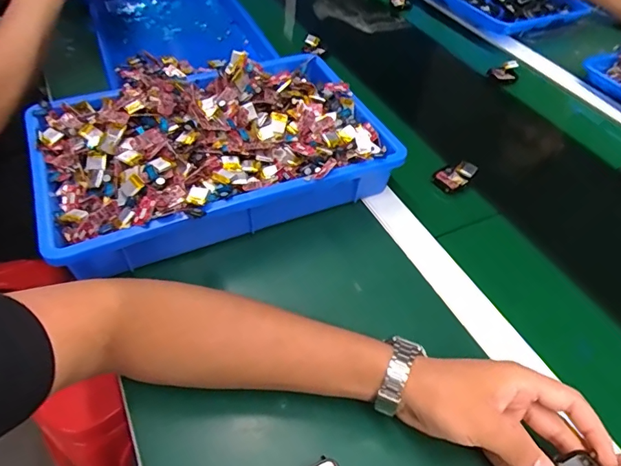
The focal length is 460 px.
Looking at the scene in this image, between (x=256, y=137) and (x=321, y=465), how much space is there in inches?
13.16

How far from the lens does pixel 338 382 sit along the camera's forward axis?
0.34 meters

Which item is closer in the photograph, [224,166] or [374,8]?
[224,166]

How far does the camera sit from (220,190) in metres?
0.45

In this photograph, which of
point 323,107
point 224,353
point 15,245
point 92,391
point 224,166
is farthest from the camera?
point 15,245

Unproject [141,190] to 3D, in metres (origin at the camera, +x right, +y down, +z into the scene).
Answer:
(-0.158, -0.040, 0.430)

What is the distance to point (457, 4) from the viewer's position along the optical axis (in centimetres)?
83.8

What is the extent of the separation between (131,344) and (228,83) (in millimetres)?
331

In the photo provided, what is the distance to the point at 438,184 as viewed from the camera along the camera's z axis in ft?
1.85

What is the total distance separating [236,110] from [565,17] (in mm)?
677

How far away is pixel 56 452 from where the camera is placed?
26.33 inches

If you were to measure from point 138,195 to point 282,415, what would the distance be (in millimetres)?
236

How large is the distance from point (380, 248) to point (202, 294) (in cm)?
19.2

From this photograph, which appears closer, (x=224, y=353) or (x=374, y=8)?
(x=224, y=353)

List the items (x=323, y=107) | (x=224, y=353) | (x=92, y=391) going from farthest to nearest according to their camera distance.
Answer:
(x=92, y=391) → (x=323, y=107) → (x=224, y=353)

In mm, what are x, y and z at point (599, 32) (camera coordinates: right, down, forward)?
(539, -374, 858)

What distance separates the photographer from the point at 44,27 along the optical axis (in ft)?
2.33

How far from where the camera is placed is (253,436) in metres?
0.36

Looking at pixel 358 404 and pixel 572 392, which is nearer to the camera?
pixel 572 392

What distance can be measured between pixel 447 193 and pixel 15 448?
82.2cm

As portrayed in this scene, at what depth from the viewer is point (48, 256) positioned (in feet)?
1.28

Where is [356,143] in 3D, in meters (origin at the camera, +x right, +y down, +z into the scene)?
(0.050, -0.098, 0.506)

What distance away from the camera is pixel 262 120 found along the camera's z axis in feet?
1.77
